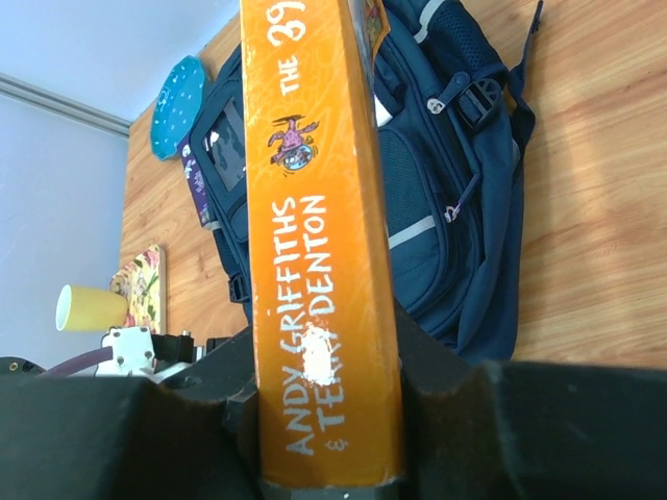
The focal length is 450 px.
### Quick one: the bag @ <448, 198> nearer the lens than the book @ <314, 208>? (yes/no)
No

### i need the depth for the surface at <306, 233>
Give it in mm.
Somewhere near 73 mm.

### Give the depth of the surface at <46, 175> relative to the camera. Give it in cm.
91.2 cm from the camera.

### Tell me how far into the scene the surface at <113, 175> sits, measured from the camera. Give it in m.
The surface at <113, 175> sits about 1.015 m away.

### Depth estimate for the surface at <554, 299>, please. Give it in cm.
32.5 cm from the camera.

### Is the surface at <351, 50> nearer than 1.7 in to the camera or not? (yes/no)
No

